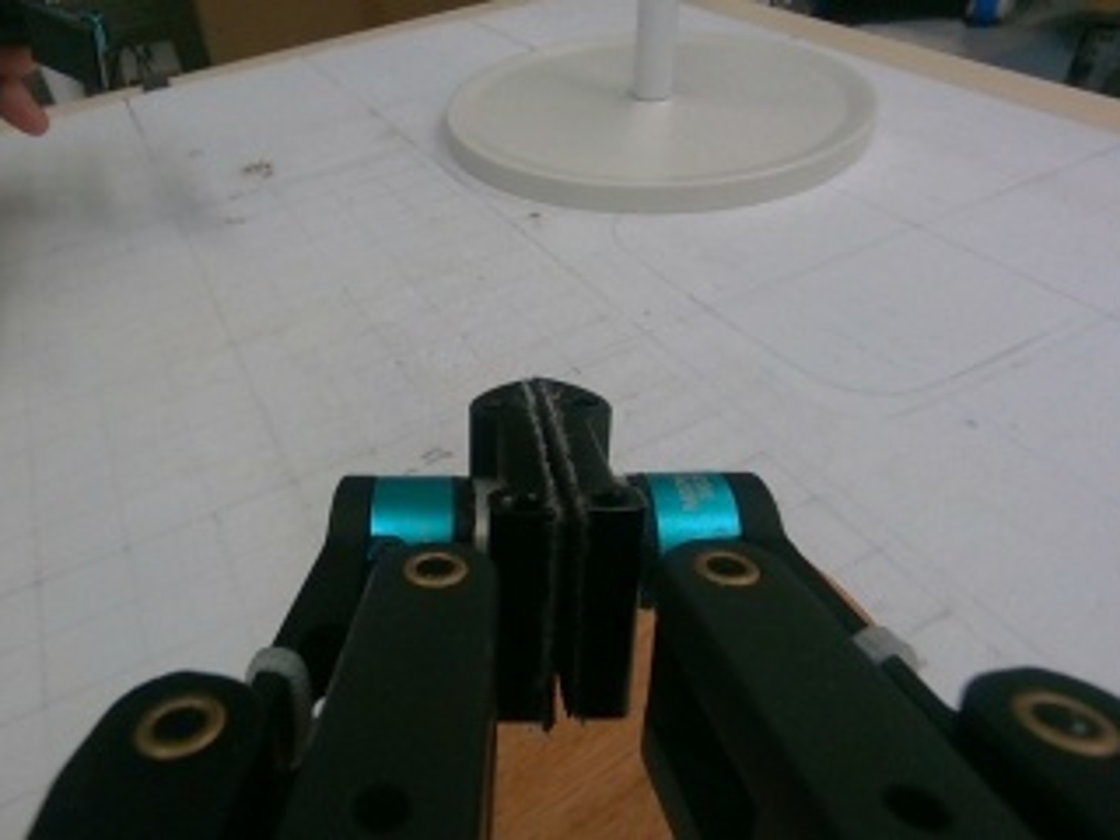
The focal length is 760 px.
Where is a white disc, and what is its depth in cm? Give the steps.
Position in the image: (761, 127)
Opposite edges: (449, 124), (873, 124)
Size in the image = 873 - 449 = 424 px
Physical size ≈ 19.3 cm
Depth = focal length · physical size / size in the image = 760 · 19.3 / 424 = 34.6 cm
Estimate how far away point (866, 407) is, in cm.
21.8
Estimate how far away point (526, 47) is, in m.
0.502
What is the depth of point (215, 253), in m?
0.328
